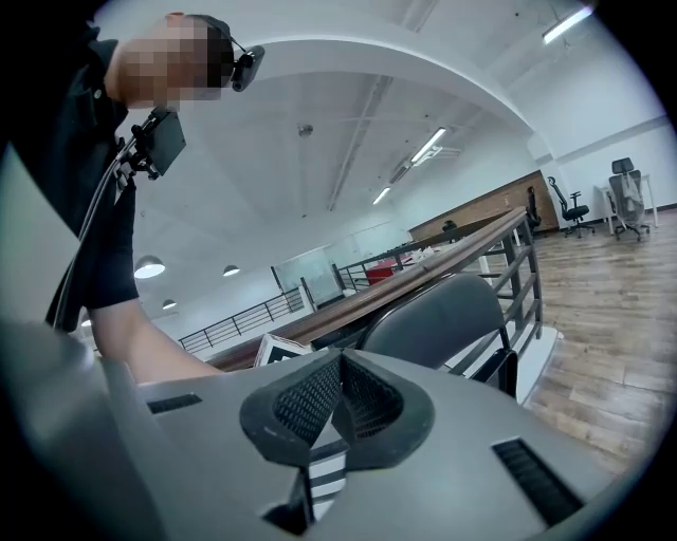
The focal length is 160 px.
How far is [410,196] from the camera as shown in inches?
223.87

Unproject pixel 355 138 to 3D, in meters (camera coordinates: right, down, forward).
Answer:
(0.295, -2.697, 2.673)

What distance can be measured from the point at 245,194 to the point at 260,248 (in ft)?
8.415

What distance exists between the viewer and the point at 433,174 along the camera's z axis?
4.343 metres

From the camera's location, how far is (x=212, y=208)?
10.158ft

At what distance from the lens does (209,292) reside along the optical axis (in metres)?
4.995

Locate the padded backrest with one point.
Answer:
[434,317]

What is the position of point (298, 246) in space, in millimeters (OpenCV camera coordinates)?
(-1627, -960, 5942)

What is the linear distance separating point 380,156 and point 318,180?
1.753 meters

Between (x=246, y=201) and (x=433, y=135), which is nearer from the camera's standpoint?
(x=433, y=135)

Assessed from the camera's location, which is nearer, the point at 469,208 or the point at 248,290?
the point at 469,208

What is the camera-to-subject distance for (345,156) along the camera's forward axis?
3270 mm

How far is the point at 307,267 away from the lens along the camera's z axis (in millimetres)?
6137

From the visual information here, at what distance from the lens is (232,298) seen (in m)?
5.303

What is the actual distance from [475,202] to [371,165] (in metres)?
3.166

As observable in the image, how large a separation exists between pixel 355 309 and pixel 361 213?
670.4 cm

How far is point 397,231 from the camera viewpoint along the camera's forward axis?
6.854m

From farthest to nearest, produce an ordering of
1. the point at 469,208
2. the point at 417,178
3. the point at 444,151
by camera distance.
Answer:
the point at 417,178 > the point at 469,208 > the point at 444,151
